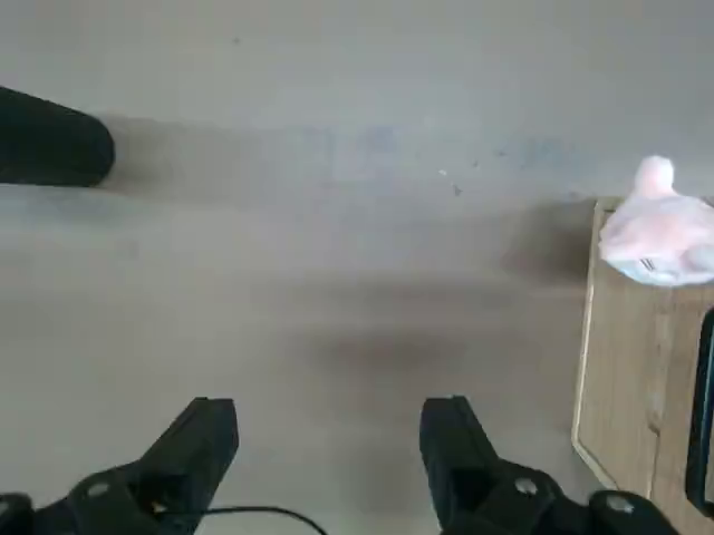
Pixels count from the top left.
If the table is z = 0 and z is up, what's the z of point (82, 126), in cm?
It's 5.0 cm up.
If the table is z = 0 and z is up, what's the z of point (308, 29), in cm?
It's 0.0 cm up.
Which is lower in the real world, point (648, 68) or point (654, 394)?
Point (648, 68) is lower.
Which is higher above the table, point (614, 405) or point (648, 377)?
It's point (648, 377).
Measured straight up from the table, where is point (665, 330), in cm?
Its height is 15.6 cm.
